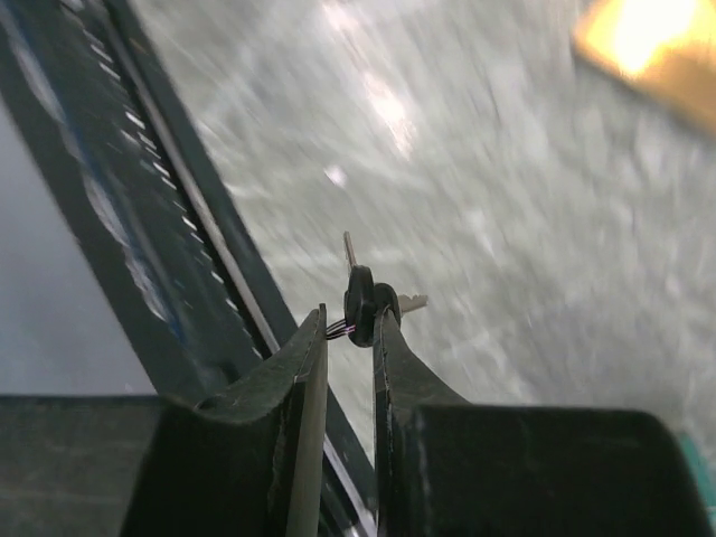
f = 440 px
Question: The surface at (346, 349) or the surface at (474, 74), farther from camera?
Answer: the surface at (346, 349)

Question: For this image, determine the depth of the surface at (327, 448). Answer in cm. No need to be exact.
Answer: ~30 centimeters

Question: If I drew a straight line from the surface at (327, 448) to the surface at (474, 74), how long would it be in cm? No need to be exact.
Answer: ~24 centimeters

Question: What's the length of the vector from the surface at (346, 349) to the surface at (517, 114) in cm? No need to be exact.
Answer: ~16 centimeters

